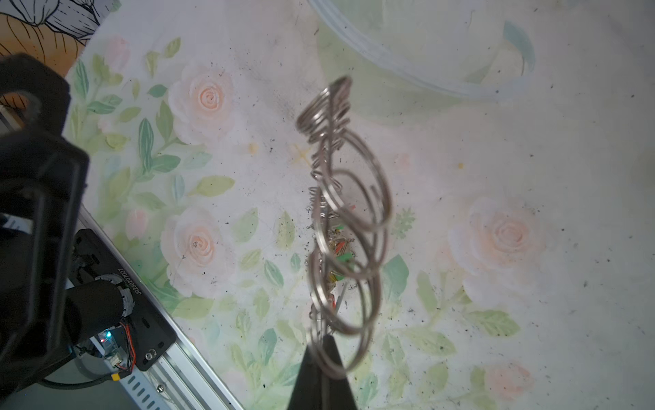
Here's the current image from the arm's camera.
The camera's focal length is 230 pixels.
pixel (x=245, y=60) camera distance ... 11.1 inches.
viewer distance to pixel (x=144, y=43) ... 11.8 inches.
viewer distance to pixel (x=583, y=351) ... 9.6 inches.
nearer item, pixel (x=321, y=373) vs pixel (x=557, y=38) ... Pixel (x=321, y=373).
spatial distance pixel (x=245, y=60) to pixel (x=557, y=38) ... 13.2 inches.
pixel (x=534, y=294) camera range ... 9.8 inches.
